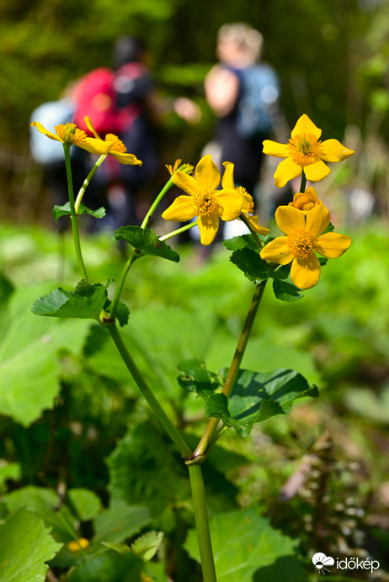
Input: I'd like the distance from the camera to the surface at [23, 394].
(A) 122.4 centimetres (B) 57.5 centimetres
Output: (B) 57.5 centimetres
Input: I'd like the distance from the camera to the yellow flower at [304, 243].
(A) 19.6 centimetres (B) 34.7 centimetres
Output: (B) 34.7 centimetres
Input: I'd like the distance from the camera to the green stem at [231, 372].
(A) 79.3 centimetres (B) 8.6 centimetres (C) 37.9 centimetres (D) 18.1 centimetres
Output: (C) 37.9 centimetres
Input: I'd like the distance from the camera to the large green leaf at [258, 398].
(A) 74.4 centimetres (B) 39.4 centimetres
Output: (B) 39.4 centimetres
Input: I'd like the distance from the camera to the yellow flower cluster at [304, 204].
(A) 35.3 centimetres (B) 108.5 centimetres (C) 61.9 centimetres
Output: (A) 35.3 centimetres
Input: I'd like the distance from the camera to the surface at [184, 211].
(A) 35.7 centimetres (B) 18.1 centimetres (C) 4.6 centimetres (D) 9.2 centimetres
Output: (A) 35.7 centimetres
